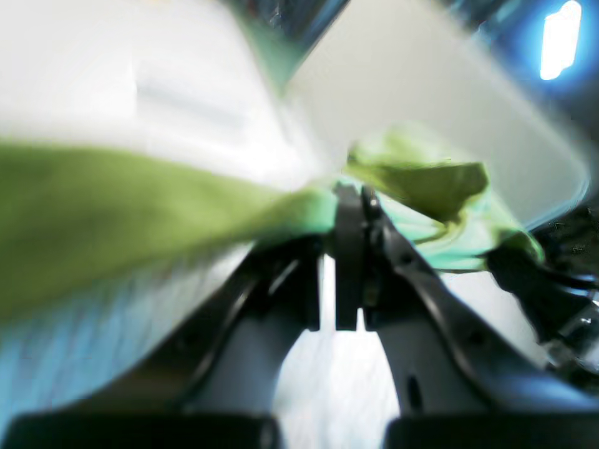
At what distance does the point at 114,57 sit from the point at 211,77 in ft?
0.55

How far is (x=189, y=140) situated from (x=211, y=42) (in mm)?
319

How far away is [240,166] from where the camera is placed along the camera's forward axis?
0.58 meters

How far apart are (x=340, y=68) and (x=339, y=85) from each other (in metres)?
0.03

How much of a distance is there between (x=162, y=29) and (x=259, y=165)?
0.32 metres

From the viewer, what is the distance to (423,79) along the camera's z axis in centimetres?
55.0

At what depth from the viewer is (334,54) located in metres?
0.69

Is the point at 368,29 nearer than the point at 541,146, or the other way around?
the point at 541,146

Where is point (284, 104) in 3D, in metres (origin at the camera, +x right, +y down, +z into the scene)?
(-0.030, -0.269, 0.770)

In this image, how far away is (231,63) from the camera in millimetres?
736

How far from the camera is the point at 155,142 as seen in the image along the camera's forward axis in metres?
0.51

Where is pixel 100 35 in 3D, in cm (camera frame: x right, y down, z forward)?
(-30.4, -29.2, 56.1)

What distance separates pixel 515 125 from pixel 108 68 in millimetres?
596

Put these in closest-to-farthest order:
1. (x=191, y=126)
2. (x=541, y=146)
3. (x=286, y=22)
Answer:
1. (x=541, y=146)
2. (x=191, y=126)
3. (x=286, y=22)

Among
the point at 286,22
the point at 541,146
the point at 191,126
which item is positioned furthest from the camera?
the point at 286,22

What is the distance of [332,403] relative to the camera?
44.6cm

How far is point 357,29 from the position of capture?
64.5 cm

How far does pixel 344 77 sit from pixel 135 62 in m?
0.36

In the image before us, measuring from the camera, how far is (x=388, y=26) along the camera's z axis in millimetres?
594

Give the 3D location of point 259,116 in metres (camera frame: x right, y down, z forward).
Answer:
(-0.076, -0.213, 0.686)

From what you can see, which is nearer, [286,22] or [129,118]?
[129,118]

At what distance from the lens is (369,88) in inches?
24.90

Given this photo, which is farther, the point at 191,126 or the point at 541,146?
the point at 191,126
